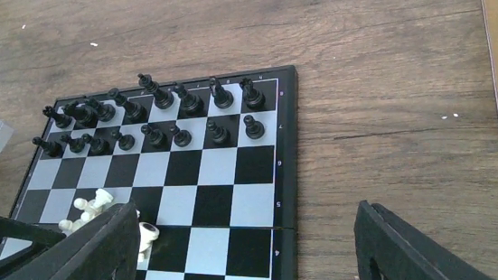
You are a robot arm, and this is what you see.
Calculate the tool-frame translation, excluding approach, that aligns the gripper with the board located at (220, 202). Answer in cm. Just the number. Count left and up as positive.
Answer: 1.9, -11.6
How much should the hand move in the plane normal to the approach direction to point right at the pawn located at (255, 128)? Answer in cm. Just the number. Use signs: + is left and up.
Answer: -0.8, -7.1
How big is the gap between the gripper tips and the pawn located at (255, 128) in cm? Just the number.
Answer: 19.0
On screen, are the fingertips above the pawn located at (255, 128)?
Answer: no
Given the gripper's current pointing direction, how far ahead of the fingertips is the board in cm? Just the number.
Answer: 14.0
